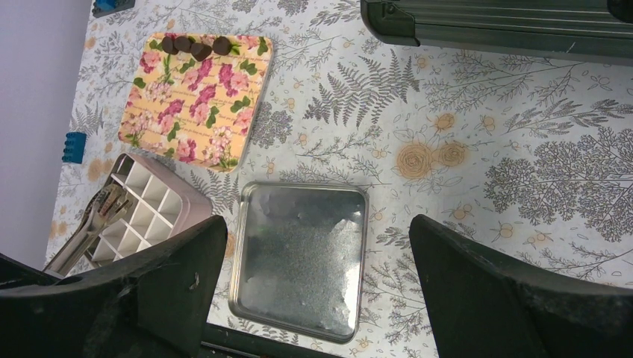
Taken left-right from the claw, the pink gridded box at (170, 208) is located 21.7 centimeters left.
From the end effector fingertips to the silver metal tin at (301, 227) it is 27.8 centimeters.
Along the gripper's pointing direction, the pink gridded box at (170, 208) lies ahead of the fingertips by 19.0 centimeters.
